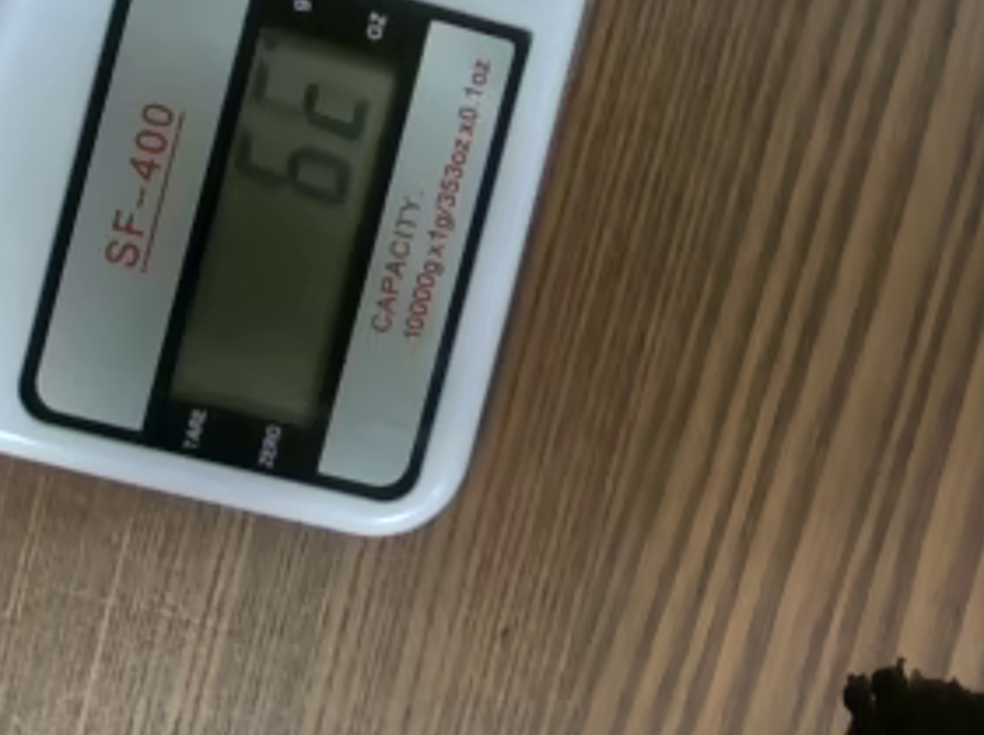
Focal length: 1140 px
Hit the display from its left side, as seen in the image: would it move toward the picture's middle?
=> Yes
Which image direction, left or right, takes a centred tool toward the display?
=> Left
